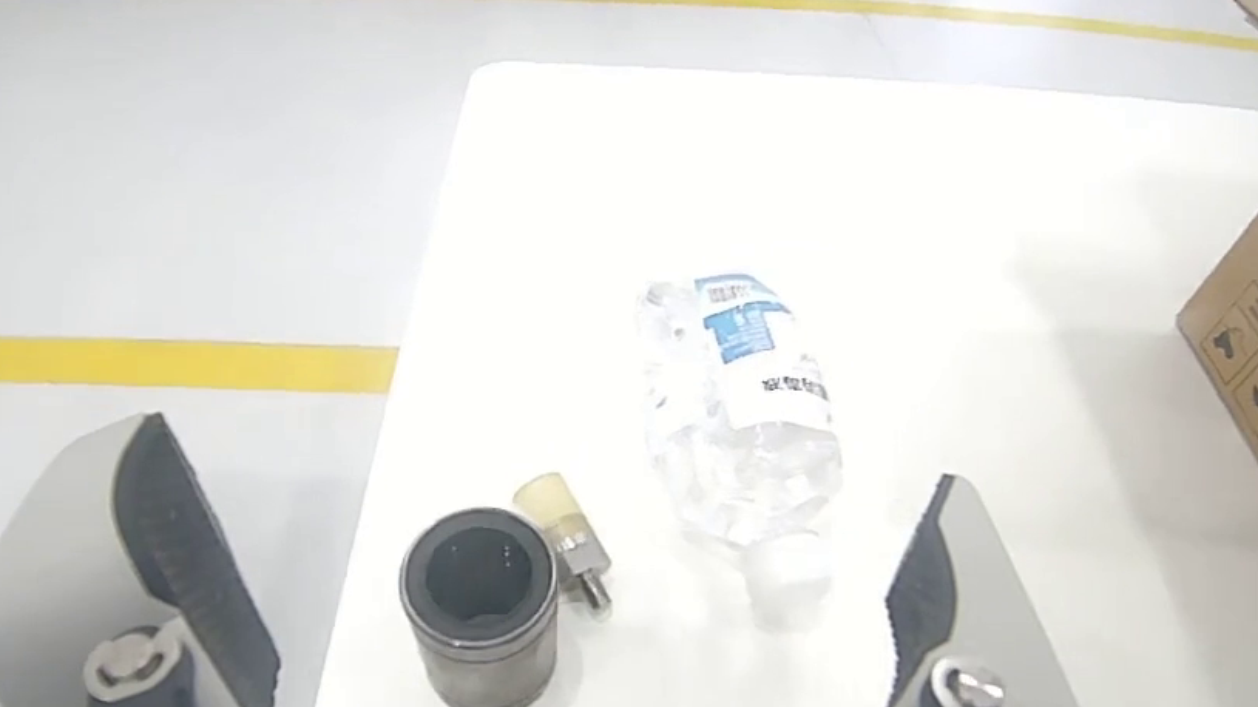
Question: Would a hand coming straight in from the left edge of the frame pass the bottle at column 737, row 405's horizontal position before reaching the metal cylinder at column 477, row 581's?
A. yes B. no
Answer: B

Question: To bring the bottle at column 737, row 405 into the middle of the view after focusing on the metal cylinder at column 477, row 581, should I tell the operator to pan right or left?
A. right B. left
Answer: A

